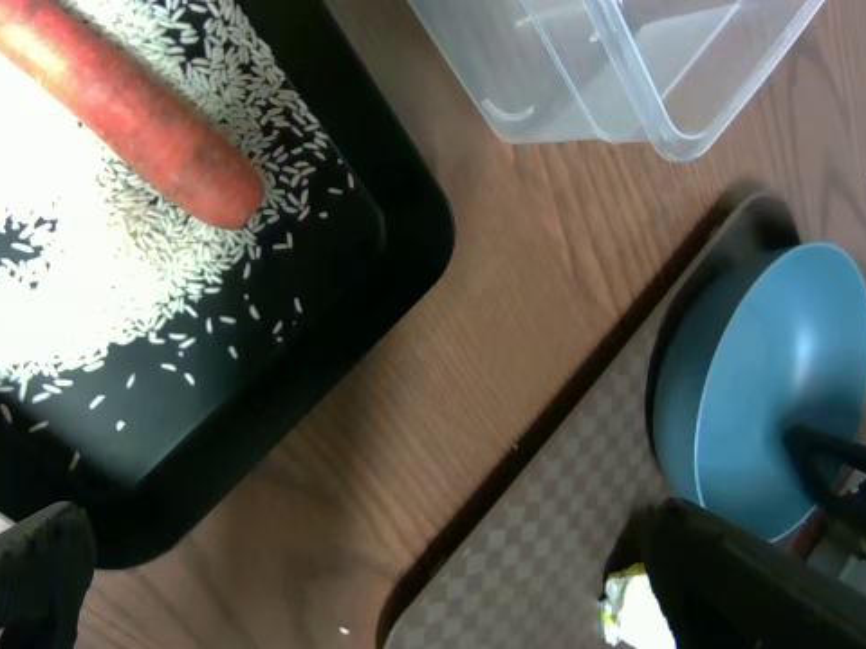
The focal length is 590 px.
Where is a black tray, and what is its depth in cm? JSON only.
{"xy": [152, 478], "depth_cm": 23.2}
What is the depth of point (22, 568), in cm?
7.6
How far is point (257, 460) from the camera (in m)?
0.213
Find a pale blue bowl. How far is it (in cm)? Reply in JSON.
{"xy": [765, 372], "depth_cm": 42.5}
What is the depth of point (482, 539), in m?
0.323
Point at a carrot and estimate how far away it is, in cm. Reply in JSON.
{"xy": [156, 132], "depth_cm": 18.8}
